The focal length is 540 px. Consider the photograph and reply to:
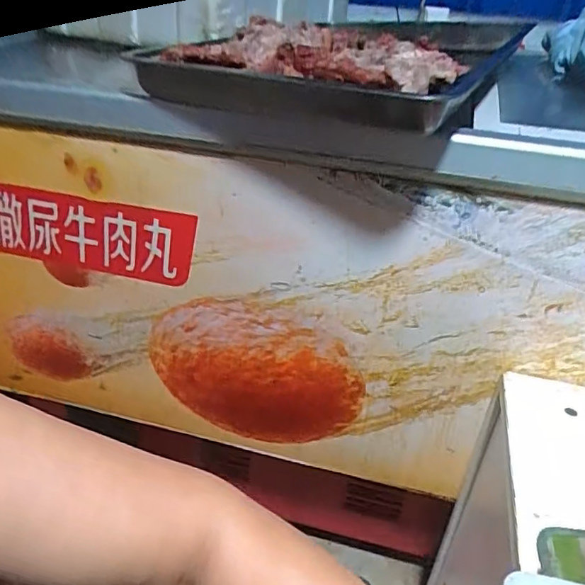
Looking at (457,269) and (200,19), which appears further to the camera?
(200,19)

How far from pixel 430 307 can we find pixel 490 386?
0.497ft

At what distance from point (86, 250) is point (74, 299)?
0.342 ft

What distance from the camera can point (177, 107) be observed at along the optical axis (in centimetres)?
67.2

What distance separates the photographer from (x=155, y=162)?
722 mm

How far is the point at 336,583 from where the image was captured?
30.3 centimetres

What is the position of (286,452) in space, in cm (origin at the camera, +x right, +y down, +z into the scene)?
(-1.0, 27.5, 93.2)

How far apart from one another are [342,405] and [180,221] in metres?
0.376

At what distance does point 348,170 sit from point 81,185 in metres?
0.395

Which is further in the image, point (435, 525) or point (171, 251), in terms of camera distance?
point (435, 525)

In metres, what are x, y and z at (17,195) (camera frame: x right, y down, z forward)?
(-0.423, -0.149, 0.832)

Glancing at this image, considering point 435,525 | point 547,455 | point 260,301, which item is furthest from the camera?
point 435,525

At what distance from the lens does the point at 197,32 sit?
0.915 metres

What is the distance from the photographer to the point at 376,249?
70.7 centimetres

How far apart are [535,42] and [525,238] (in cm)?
84.9

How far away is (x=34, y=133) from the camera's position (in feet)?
2.521

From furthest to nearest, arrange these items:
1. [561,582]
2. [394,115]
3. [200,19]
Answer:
1. [200,19]
2. [394,115]
3. [561,582]

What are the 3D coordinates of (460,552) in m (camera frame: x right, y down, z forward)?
(0.273, 0.422, 0.876)

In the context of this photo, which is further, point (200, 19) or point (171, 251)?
point (200, 19)

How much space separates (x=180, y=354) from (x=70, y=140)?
0.363 m

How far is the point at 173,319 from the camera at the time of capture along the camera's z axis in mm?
861

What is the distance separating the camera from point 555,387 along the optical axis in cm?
72.2

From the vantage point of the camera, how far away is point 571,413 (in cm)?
67.8
